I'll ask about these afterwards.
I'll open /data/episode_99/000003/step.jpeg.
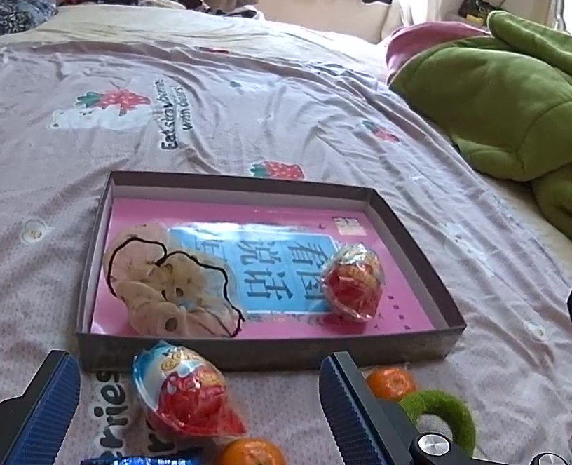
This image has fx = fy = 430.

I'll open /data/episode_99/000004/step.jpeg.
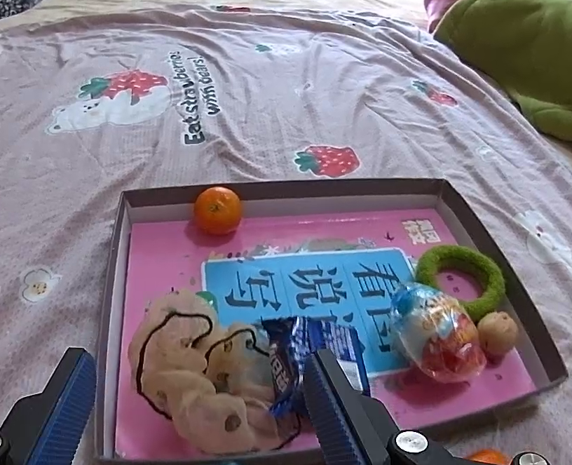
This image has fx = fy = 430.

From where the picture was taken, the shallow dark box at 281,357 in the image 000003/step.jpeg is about 29.1 cm away.
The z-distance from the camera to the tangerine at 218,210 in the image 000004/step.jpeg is 33.1 cm.
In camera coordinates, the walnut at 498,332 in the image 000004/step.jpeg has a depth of 27.0 cm.
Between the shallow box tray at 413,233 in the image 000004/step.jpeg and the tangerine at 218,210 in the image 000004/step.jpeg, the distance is 17.4 cm.
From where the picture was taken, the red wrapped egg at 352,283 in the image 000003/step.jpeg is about 33.3 cm away.
